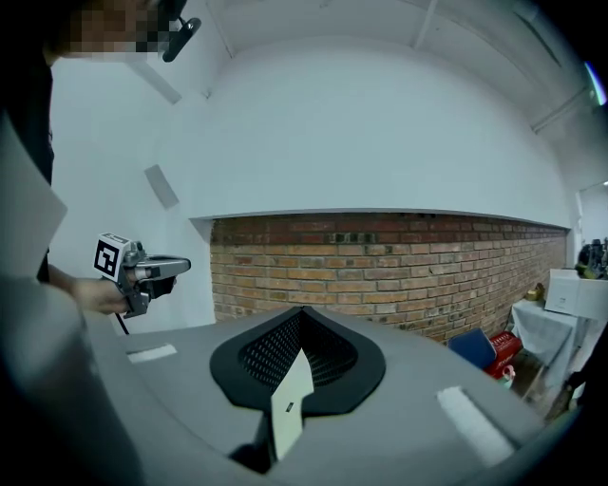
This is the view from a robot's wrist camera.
Input: Tell me how far into the scene the surface at (206, 247) sits, measured from the camera. No need to be exact. Reply in plain English.
Output: The depth is 750 millimetres.
Input: What distance separates the surface at (424, 258) from the camera? No need to be exact. Reply in plain English.
Output: Looks like 606 millimetres.
Input: Which has the lower depth value, the surface at (351, 274) or the surface at (311, 196)? Reply in plain English.
Output: The surface at (311, 196) is the nearer one.
Input: Please estimate how far the surface at (351, 274) lies from the surface at (235, 206). No need to be exact. Reply in plain English.
Output: They're about 619 millimetres apart.
Input: Estimate depth: the surface at (235, 206). No need to be exact. Reply in plain English.
Output: 583 millimetres from the camera.
Input: What's the distance from my viewpoint to the surface at (328, 116)? No need to be exact. Reply in plain English.
Output: 541 millimetres or so.
Input: Please tell me the depth of the surface at (426, 275) as seen from the camera. No need to be exact. Reply in plain English.
Output: Approximately 600 millimetres.
